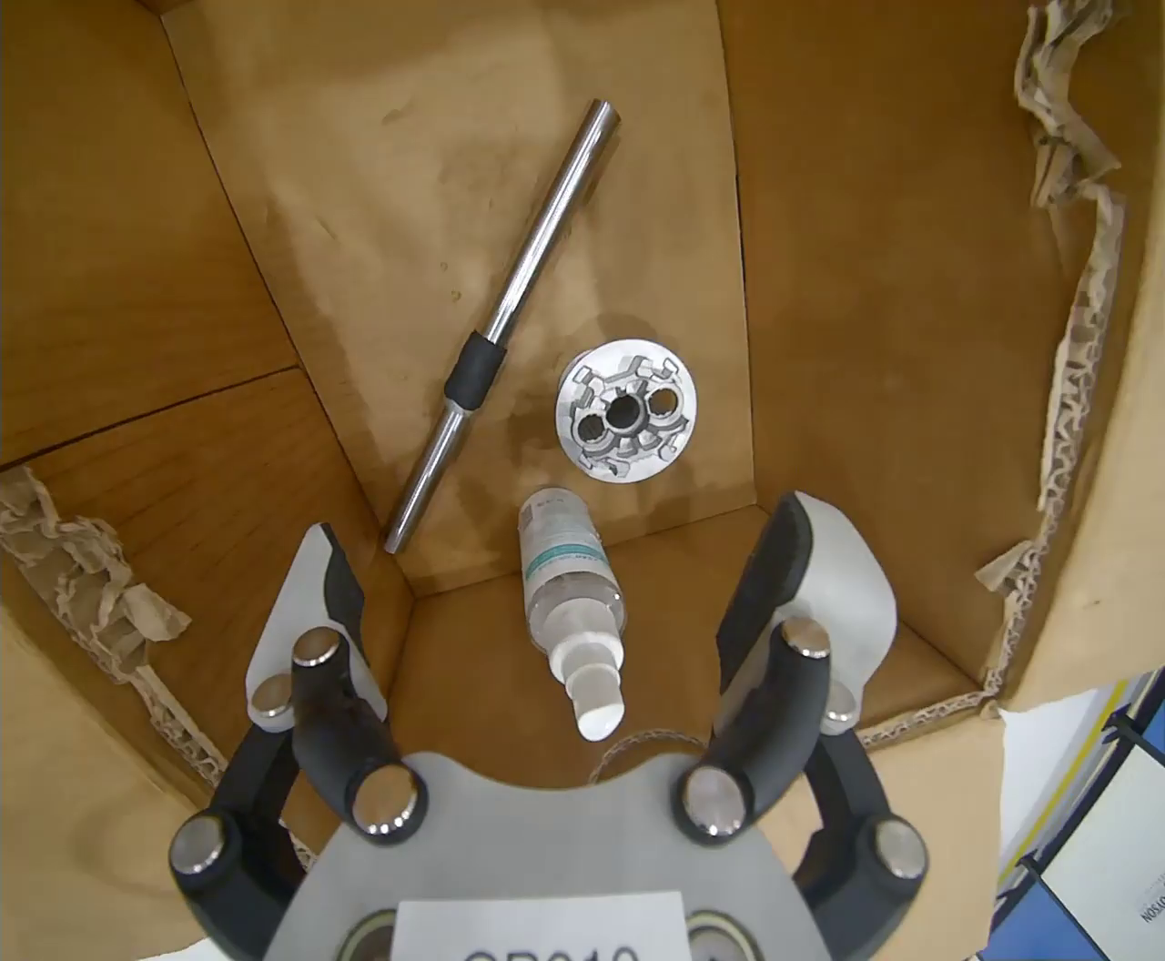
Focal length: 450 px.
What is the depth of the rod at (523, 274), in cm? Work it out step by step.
True size: about 24.6 cm
Opposite edges: (385, 550), (609, 103)
Size in the image = sqrt((609 - 385)^2 + (550 - 103)^2) = 500 px
Depth = focal length * true size / size in the image = 450 * 24.6 / 500 = 22.1 cm
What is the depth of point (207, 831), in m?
0.064
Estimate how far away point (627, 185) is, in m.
0.200
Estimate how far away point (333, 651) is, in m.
0.077
